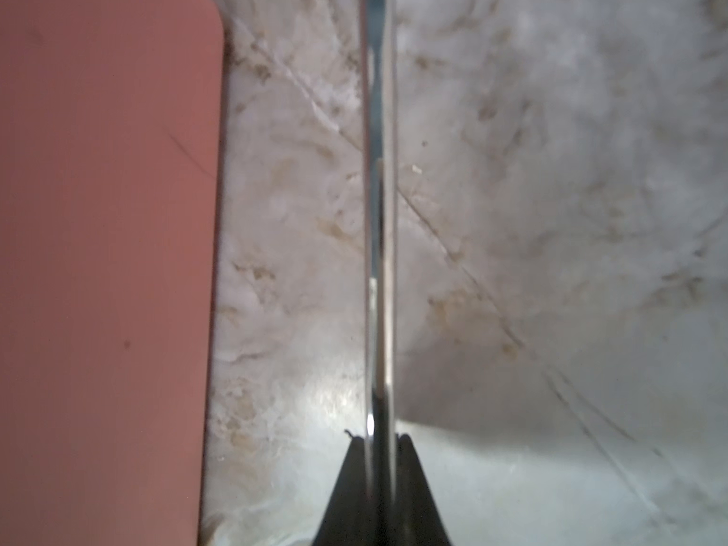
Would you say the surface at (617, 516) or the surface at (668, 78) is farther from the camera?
Comparing the surface at (617, 516) with the surface at (668, 78), the object at greater depth is the surface at (617, 516).
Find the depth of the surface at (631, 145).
Relative to the camera, the surface at (631, 145) sits at a depth of 7.5 cm.
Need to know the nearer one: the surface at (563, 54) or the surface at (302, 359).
Of the surface at (563, 54) and the surface at (302, 359), the lower depth value goes to the surface at (563, 54).
